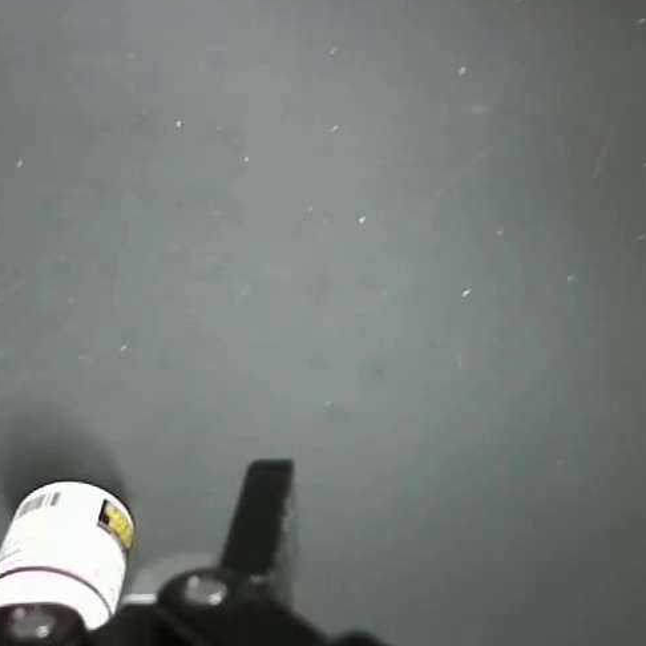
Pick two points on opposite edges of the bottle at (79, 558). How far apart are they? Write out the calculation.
Actual size ≈ 5.4 cm
Endpoints: (3, 543), (127, 568)
Size in the image = sqrt((127 - 3)^2 + (568 - 543)^2) = 126 px
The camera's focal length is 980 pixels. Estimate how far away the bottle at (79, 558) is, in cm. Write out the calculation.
Distance = focal length * actual size / size in the image = 980 * 5.4 / 126 = 42.0 cm
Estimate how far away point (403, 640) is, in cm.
52.8
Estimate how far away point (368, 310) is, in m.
0.42
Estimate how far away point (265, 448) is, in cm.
45.7
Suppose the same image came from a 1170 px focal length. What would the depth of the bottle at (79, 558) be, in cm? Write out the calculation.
Distance = focal length * actual size / size in the image = 1170 * 5.4 / 126 = 50.1 cm
